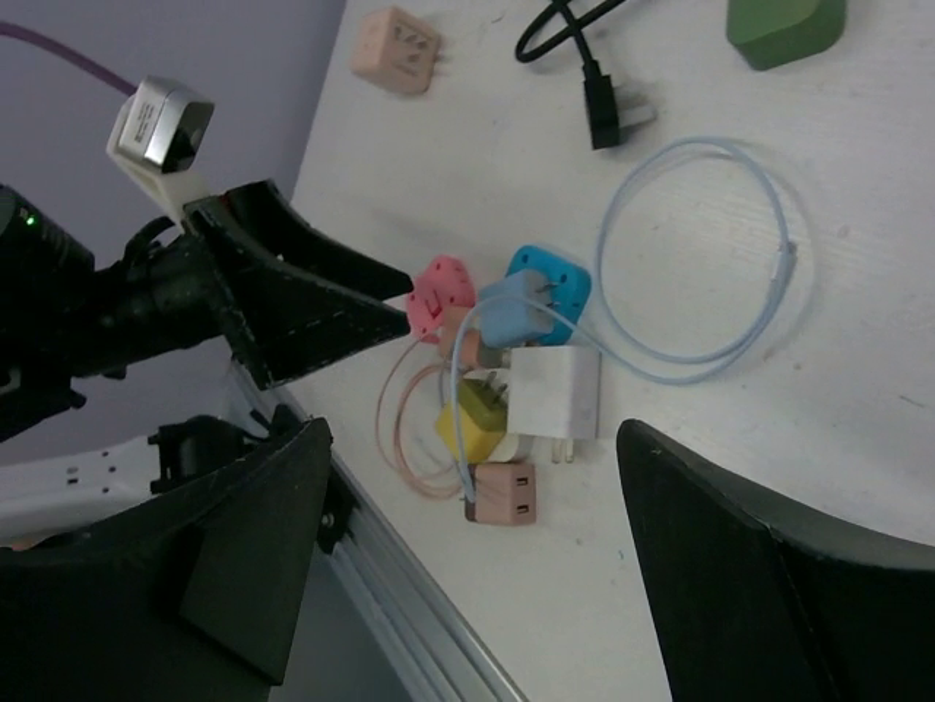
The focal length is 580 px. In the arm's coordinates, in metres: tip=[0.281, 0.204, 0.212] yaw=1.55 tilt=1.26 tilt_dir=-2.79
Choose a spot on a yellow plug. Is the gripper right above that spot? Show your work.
Yellow plug: at (482, 413)
Going straight down, the gripper lands at: (779, 455)
Error right in the picture ~ -0.164 m
Error up in the picture ~ 0.032 m
Picture right, in the arm's axes = (cos(yaw), sin(yaw)) = (cos(1.55), sin(1.55)) = (0.021, 1.000)
Picture up, in the arm's axes = (-sin(yaw), cos(yaw)) = (-1.000, 0.021)
Move = error right * picture right + error up * picture up = -0.164 * (0.021, 1.000) + 0.032 * (-1.000, 0.021) = (-0.035, -0.163) m
Target = tip + move = (0.281, 0.204) + (-0.035, -0.163) = (0.246, 0.041) m
Distance to move = sqrt((-0.035)**2 + (-0.163)**2) = 0.167 m
Lined up (within 0.02 m)? 0.167 >= 0.02, so no
